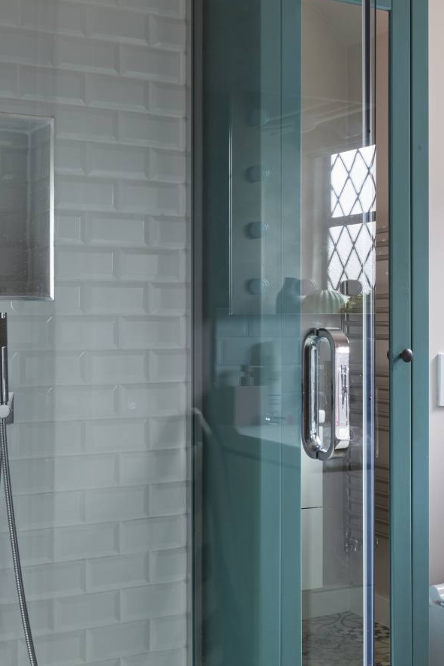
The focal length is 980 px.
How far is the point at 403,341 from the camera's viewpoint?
2370mm

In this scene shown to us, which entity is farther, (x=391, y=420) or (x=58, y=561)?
(x=391, y=420)

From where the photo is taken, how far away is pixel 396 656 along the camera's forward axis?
230 cm

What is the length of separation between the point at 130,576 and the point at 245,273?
530mm

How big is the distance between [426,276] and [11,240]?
1277 mm

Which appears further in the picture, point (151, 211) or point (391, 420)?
point (391, 420)

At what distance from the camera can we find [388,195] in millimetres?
2297

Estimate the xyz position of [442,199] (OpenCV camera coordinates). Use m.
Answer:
(0.62, -0.37, 2.74)

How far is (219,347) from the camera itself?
5.39 ft

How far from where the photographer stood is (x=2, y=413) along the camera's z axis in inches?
54.7

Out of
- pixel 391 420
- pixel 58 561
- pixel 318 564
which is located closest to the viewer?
pixel 58 561

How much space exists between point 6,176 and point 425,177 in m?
1.29

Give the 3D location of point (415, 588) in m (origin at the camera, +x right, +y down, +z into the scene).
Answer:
(0.47, 0.62, 2.35)

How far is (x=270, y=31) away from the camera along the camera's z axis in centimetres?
174

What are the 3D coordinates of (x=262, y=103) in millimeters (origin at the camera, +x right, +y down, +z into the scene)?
(71, -393, 1696)

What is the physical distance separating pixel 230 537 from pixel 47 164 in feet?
2.24

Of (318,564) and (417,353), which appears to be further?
(417,353)

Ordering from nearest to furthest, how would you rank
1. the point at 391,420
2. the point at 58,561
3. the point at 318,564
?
the point at 58,561
the point at 318,564
the point at 391,420

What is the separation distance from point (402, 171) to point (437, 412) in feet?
2.45

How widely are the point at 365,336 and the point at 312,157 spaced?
0.33m

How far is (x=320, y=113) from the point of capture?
1.73m

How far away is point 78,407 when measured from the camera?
1.46m

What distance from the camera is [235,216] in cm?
164
